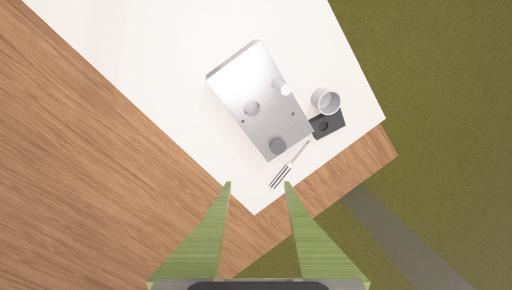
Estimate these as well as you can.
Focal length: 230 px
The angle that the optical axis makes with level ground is 64 deg.
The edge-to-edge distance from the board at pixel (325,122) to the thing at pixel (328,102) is 6 mm.
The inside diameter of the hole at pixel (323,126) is 21 mm.
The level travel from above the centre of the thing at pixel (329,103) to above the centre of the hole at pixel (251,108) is 149 mm.
